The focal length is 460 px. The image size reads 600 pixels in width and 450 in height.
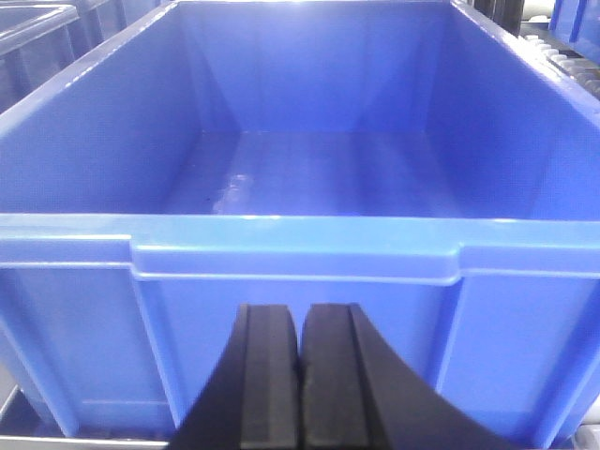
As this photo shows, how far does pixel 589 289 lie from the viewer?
191 mm

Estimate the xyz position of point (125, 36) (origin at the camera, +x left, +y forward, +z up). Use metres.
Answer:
(0.160, 0.423, 0.157)

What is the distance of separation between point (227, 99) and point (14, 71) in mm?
241

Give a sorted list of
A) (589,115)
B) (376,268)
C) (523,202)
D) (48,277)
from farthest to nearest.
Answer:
1. (523,202)
2. (589,115)
3. (48,277)
4. (376,268)

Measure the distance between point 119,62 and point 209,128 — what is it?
0.239m

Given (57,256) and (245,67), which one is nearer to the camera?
(57,256)

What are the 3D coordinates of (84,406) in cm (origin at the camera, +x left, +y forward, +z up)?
(12.0, 25.7, -11.1)

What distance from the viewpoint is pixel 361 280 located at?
174mm

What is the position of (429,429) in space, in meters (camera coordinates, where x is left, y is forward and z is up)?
(-0.019, 0.067, -0.032)

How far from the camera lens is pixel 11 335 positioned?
215 millimetres

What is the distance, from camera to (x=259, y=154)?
576 millimetres

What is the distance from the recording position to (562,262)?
0.558ft

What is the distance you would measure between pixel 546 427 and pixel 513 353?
6.2cm

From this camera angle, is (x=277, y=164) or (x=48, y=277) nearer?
(x=48, y=277)

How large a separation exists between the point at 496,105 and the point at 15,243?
36.0 cm

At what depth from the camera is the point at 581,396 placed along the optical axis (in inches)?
9.11

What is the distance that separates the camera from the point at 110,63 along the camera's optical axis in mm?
374

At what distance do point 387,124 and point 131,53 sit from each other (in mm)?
332

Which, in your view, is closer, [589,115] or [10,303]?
[10,303]

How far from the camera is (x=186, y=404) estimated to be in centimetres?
24.8

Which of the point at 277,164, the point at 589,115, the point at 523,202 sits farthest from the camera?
the point at 277,164

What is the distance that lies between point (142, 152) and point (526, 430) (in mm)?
371

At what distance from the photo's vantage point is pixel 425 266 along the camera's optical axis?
170 millimetres
